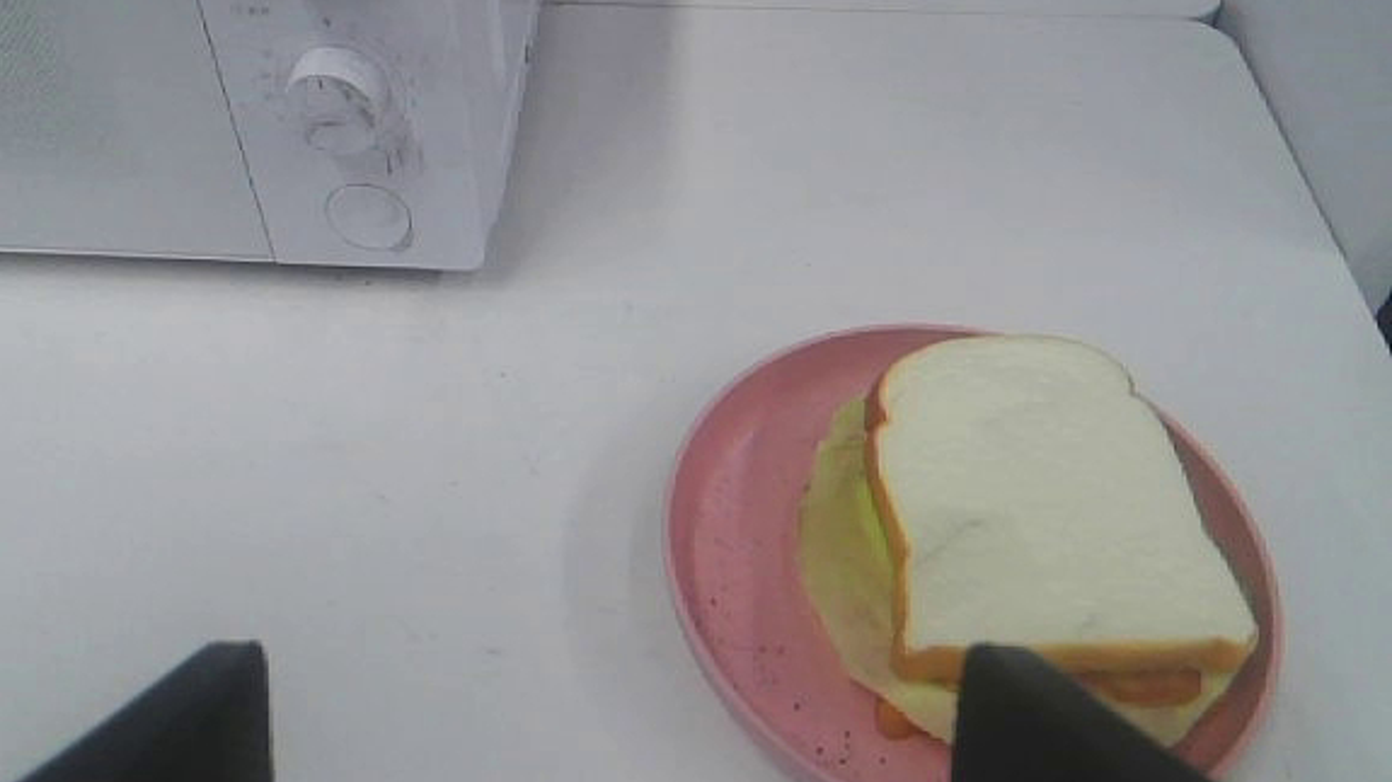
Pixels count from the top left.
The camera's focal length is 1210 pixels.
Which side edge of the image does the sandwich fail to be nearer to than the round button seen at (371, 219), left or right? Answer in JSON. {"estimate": "left"}
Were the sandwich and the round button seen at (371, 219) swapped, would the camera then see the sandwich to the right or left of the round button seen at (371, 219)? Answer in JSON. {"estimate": "left"}
